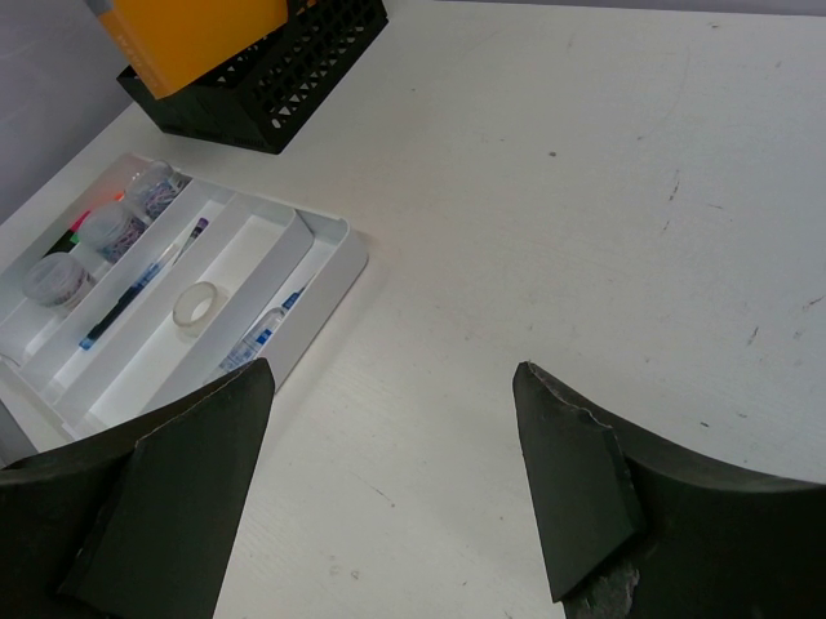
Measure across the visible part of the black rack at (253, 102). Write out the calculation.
Physical size: about 32.1 cm
Edges: (160, 128), (374, 38)
Apparent size = sqrt((374 - 160)^2 + (128 - 38)^2) = 232 px
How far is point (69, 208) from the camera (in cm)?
61.0
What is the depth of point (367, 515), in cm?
33.9
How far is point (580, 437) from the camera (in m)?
0.093
